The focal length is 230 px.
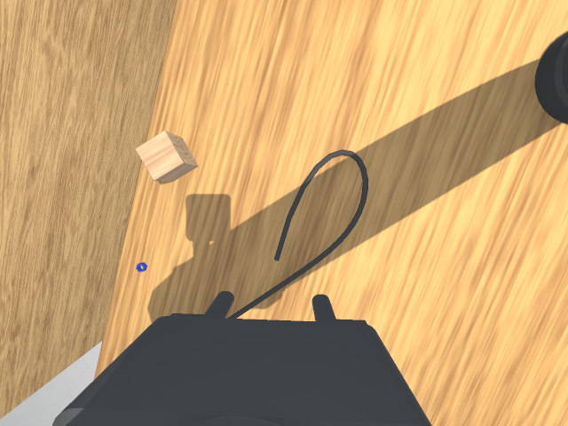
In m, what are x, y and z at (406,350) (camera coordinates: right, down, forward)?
(0.138, 0.154, 0.257)

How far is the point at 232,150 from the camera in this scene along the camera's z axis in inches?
9.72

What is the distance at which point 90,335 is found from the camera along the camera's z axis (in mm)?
764

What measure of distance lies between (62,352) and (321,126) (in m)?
0.958

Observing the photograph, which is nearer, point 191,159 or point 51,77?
point 191,159

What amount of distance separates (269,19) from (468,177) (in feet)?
0.844

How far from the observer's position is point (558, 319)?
0.242m

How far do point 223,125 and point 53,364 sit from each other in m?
0.894

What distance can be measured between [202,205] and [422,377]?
315 millimetres

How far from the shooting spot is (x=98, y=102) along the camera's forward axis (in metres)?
0.551

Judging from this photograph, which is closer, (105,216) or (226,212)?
(226,212)

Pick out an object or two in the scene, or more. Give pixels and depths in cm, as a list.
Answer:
- block (166, 157): 21.7 cm
- nut (139, 268): 26.7 cm

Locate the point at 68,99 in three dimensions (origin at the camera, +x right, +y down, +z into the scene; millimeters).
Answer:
(-457, -240, 486)

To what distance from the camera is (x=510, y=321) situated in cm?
24.6

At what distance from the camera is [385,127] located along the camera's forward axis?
234mm

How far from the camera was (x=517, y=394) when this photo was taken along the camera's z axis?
0.254 meters

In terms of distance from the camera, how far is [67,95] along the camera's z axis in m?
0.482

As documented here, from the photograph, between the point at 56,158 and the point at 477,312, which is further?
the point at 56,158
